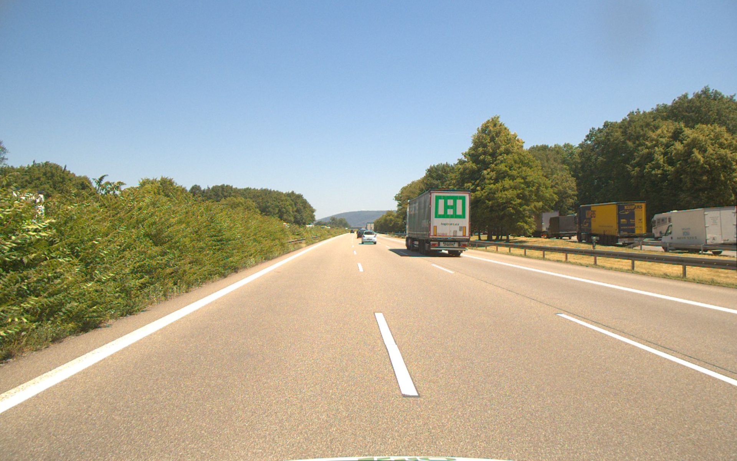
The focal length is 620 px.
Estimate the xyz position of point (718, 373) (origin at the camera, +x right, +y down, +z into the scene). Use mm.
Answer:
(3842, 1558, 6929)

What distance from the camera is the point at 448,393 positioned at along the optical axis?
5898mm

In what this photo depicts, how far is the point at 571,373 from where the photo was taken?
687 cm

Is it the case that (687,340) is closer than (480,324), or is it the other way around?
(687,340)

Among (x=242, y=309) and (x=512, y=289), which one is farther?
(x=512, y=289)

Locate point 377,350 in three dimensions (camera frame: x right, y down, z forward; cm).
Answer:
(4, 153, 804)

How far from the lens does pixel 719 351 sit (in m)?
8.15

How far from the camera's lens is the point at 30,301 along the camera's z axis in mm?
7411

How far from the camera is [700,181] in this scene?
241ft

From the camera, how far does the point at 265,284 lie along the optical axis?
17.5 m

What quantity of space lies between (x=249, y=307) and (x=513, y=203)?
66985 mm

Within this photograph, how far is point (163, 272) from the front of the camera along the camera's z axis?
13527 mm

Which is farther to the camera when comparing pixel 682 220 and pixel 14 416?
pixel 682 220

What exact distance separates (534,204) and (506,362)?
72.7 metres

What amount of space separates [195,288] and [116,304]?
5.91 m

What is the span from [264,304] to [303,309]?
1.11m

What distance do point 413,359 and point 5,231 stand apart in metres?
5.44

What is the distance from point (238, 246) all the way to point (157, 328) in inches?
492

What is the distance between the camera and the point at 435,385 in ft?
20.4

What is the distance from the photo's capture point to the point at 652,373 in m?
6.88

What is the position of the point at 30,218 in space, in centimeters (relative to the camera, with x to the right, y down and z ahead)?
(-472, -11, 850)

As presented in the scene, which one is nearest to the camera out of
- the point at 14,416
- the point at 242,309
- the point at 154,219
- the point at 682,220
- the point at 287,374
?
the point at 14,416

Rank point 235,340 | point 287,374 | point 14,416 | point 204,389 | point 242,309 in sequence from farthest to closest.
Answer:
1. point 242,309
2. point 235,340
3. point 287,374
4. point 204,389
5. point 14,416
